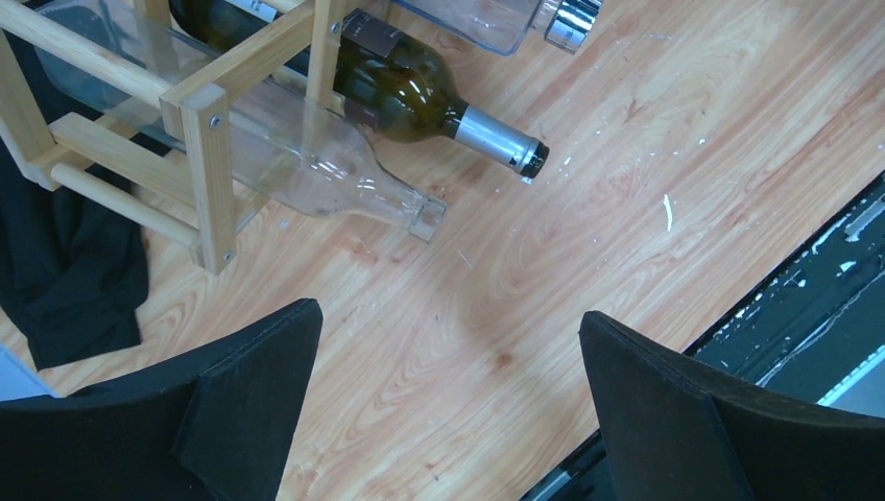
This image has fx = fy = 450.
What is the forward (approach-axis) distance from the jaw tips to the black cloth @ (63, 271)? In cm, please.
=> approximately 15.2 cm
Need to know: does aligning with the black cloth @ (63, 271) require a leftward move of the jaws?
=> yes
